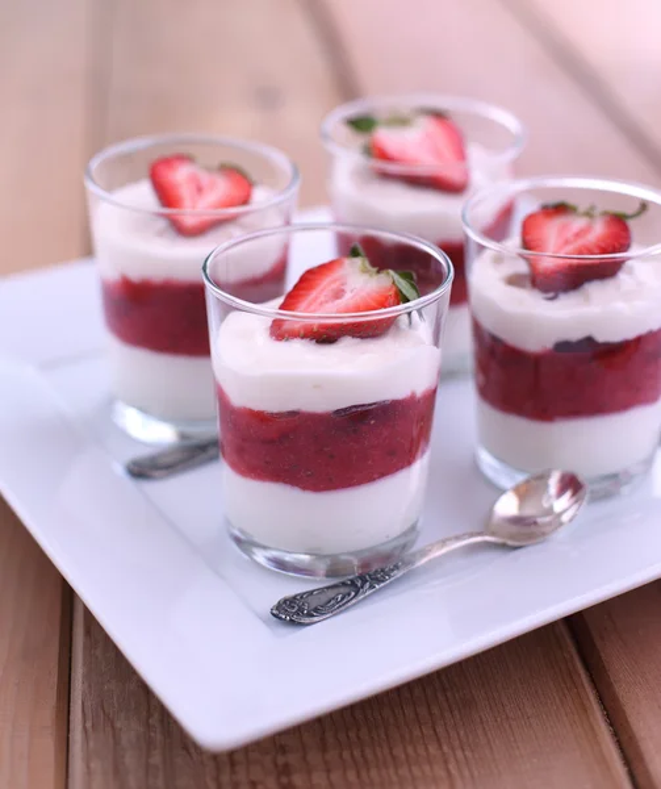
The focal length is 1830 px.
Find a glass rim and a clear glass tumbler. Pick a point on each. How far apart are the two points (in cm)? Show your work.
Glass rim: at (329, 317), depth ≈ 46.8 cm
Clear glass tumbler: at (322, 410), depth ≈ 47.4 cm
Offset across the image ≈ 2.4 cm
Depth offset = 47.4 − 46.8 = 0.6 cm
Straight-line distance = √(offset across the image² + depth offset²) = √(2.4² + 0.6²) = 2.5 cm
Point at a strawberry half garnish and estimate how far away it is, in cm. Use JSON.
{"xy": [343, 299], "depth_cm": 48.7}
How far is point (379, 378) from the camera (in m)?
0.47
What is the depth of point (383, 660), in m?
0.46
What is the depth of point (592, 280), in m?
0.52
